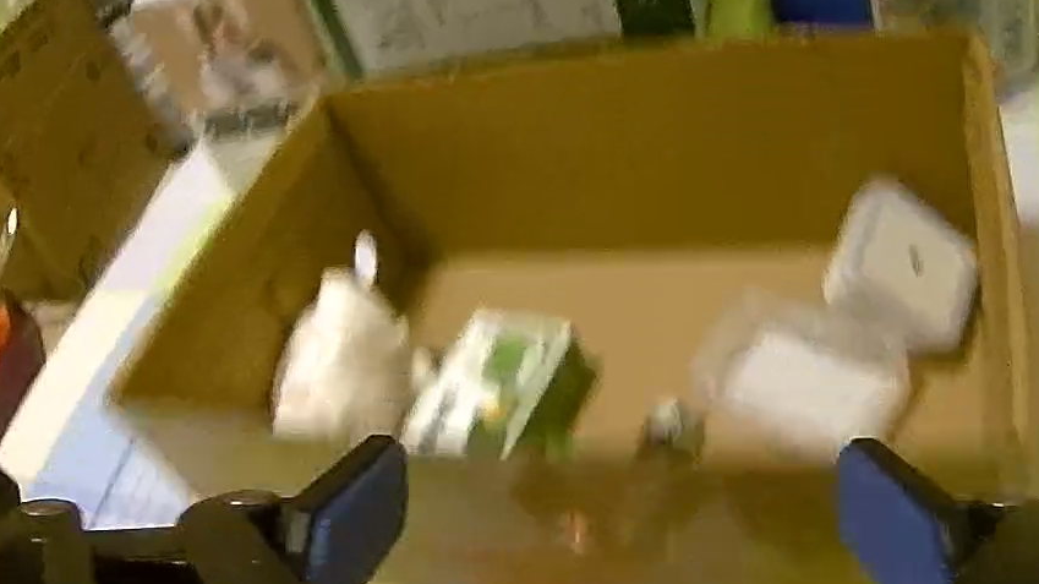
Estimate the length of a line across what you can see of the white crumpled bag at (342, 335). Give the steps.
Actual size ~ 5.7 cm
Edges: (291, 332), (410, 341)
Apparent size = sqrt((410 - 291)**2 + (341 - 332)**2) = 119 px
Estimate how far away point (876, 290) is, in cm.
38.7
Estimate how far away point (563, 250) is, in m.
0.512
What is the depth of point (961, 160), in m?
0.403
